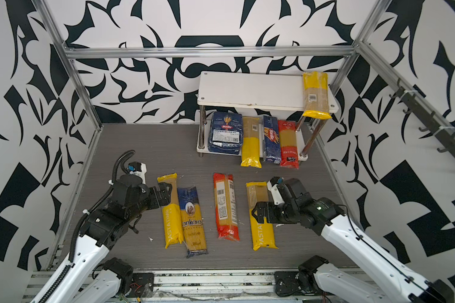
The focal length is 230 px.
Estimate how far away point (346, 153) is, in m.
1.019
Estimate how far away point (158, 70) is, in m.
1.039
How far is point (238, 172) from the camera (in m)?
1.036
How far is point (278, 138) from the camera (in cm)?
104.8
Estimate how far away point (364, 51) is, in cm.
88.3
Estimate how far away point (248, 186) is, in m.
0.973
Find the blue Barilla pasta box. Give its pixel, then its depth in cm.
(225, 137), 100.3 cm
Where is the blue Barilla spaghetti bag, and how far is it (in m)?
(271, 150), 0.989 m
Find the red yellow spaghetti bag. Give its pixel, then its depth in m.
(289, 158), 0.962 m
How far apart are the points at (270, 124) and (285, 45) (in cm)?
34.9
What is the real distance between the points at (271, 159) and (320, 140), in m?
0.436
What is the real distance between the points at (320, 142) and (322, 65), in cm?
40.6
